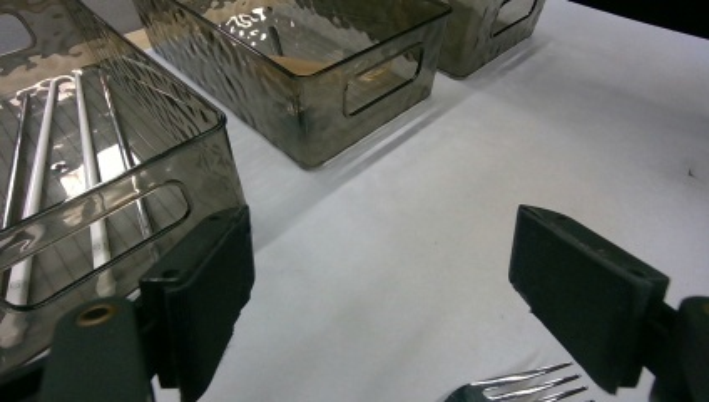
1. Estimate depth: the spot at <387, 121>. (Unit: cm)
Looks like 30.1 cm.
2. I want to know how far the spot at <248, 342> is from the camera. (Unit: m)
About 0.185 m from the camera.
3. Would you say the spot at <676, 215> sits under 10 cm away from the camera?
no
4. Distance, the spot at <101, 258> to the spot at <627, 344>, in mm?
That's roughly 239 mm.
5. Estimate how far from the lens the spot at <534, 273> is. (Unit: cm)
Estimated at 9.0 cm.
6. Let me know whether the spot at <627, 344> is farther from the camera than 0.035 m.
yes
